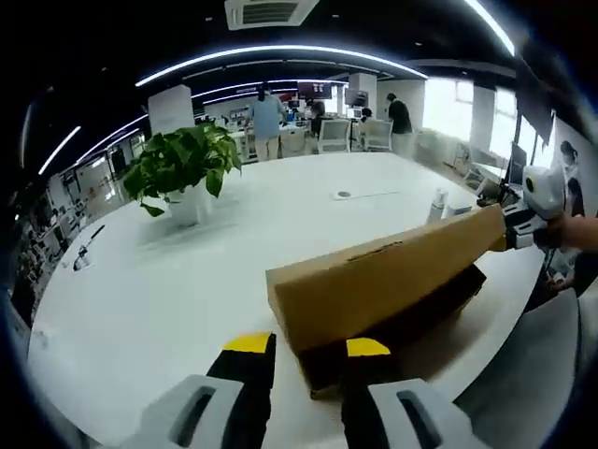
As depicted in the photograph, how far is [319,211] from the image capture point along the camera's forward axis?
0.54 m

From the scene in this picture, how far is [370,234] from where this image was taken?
44.7 cm

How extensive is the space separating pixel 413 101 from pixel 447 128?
126.5cm

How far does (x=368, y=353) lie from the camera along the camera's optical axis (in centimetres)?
8.0

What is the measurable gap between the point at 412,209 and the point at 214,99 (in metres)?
6.62

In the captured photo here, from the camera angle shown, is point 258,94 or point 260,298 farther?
point 258,94

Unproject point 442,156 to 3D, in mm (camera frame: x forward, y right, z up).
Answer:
(3461, 3109, 2016)

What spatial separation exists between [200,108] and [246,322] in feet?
22.22

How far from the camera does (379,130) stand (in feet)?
8.81

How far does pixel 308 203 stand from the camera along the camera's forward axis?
578 mm

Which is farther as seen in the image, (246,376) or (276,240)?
(276,240)

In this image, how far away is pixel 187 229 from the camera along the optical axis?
0.50 meters

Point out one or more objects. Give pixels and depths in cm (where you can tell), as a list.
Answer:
- round white table [168, 289]: 32.7 cm
- green potted plant [182, 168]: 37.8 cm
- brown cardboard shoe box [383, 300]

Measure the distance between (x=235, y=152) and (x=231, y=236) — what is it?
268 mm

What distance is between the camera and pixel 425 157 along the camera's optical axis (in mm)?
3538

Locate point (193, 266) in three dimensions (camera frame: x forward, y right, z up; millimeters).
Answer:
(382, -253, -50)

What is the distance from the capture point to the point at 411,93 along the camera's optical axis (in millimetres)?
3557

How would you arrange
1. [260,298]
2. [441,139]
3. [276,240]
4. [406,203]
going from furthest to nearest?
1. [441,139]
2. [406,203]
3. [276,240]
4. [260,298]
